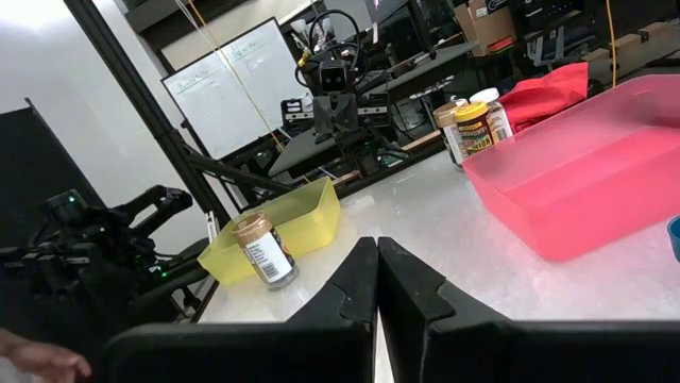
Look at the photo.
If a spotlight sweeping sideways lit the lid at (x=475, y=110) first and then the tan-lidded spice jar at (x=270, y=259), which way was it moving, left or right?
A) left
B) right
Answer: A) left
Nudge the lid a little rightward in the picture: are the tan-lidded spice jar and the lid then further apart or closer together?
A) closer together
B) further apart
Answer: B) further apart
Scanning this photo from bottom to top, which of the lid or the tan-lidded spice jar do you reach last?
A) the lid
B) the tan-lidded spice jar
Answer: A) the lid
